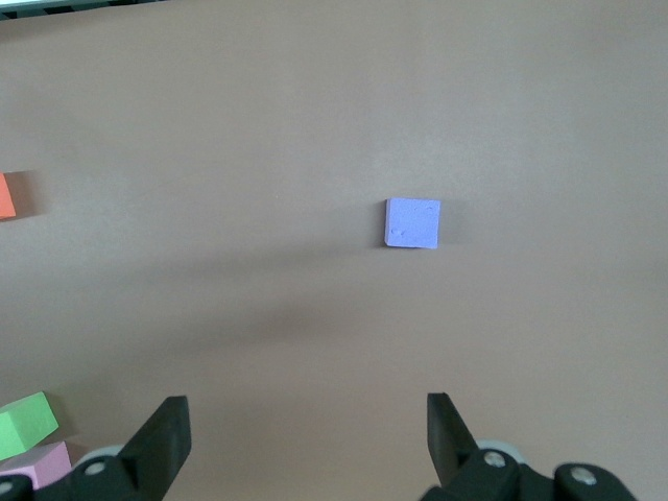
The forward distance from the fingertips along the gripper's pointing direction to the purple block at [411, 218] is 0.33 meters.
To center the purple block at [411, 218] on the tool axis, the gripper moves 0.10 meters to the right and 0.06 meters up.
